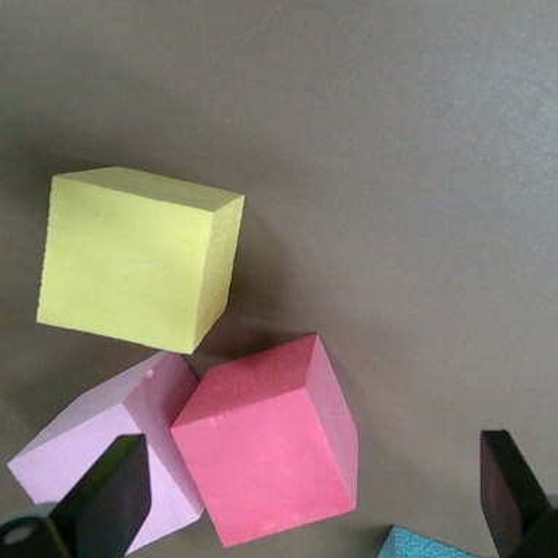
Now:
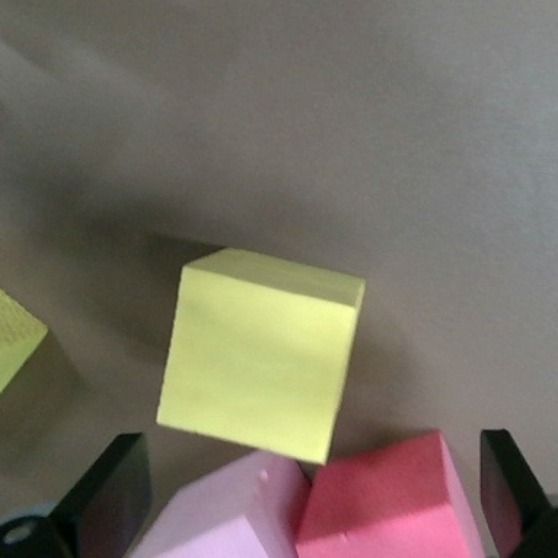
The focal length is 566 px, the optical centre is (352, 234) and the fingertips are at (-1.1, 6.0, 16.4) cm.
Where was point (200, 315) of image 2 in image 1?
[71, 221]
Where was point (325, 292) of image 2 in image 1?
[191, 200]
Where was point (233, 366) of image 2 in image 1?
[104, 268]
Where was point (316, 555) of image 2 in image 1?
[189, 435]
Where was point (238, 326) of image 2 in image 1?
[106, 231]
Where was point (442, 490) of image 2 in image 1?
[303, 378]
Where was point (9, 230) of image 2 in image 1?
out of view
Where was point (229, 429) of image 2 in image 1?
[102, 325]
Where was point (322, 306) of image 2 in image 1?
[184, 211]
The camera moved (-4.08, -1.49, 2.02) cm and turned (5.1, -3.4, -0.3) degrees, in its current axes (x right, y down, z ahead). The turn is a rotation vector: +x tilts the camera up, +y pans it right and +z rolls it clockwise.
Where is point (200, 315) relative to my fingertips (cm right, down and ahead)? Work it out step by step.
In image 1: (71, 221)
Lens distortion: small
With the camera's turn undone = (71, 221) rotated by (-5.1, 3.4, 0.3) degrees = (111, 270)
Disparity in x = 111 - 200 = -89 px
Pixels from centre = 111 - 352 = -241 px
Depth = (focal length · move right - pixels from centre · move ahead) / disparity = (566 · (-4.08) - (-241) · 2.02) / (-89) = (-2309.28 - (-486.82)) / (-89) = -1822.46 / (-89) = 20.5 cm
Right of the camera = (x - centre x) · depth / focal length = (200 - 352) · 20.5 / 566 = -5.5 cm
Down from the camera = (y - centre y) · depth / focal length = (315 - 234) · 20.5 / 566 = 2.9 cm
From the fingertips = (right, down, depth) - fingertips = (-5.5, 2.9, 20.5) - (-1.1, 6.0, 16.4) = (-4.4, -3.1, 4.1) cm
Would closing now pinch that exact spot? no
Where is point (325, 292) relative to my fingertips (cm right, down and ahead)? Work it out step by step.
In image 1: (191, 200)
Lens distortion: small
With the camera's turn undone = (191, 200) rotated by (-5.1, 3.4, 0.3) degrees = (227, 250)
Disparity in x = 227 - 325 = -98 px
Pixels from centre = 227 - 352 = -125 px
Depth = (focal length · move right - pixels from centre · move ahead) / disparity = (566 · (-4.08) - (-125) · 2.02) / (-98) = (-2309.28 - (-252.5)) / (-98) = -2056.78 / (-98) = 21.0 cm
Right of the camera = (x - centre x) · depth / focal length = (325 - 352) · 21.0 / 566 = -1.0 cm
Down from the camera = (y - centre y) · depth / focal length = (292 - 234) · 21.0 / 566 = 2.2 cm
From the fingertips = (right, down, depth) - fingertips = (-1.0, 2.2, 21.0) - (-1.1, 6.0, 16.4) = (0.1, -3.8, 4.6) cm
Would closing now pinch that exact spot? no
